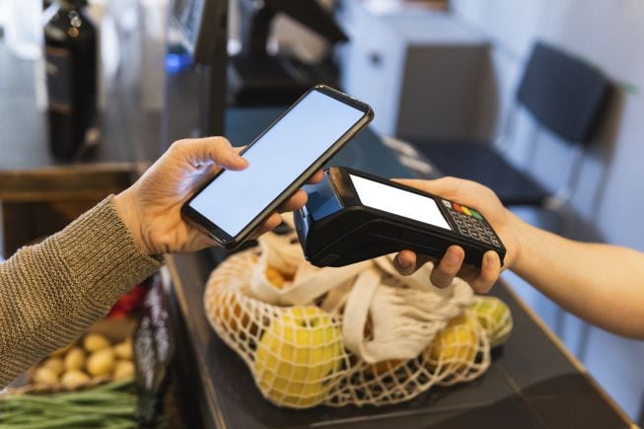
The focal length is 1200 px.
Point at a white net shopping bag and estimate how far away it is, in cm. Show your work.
Location: (342, 328)
Edge pixels: (206, 305), (488, 352)
Span in pixels = √((488 − 206)² + (352 − 305)²) = 286 px
True span ≈ 30.0 cm
Depth = focal length × true span ÷ span in pixels = 1200 × 30.0 ÷ 286 = 125.9 cm
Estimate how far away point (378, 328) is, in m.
1.234
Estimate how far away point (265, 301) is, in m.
1.274
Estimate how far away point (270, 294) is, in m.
1.266
